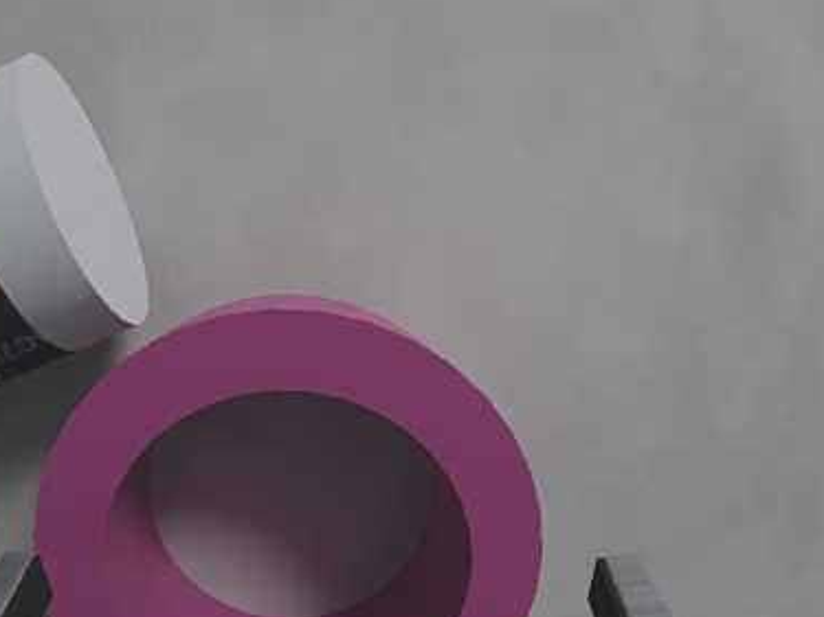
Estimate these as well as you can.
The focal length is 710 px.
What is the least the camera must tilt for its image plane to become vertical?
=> 80°.
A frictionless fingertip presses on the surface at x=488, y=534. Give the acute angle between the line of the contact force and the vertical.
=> 0°.
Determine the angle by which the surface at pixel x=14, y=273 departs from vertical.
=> 63°.
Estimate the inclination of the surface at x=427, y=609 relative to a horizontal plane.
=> 90°.
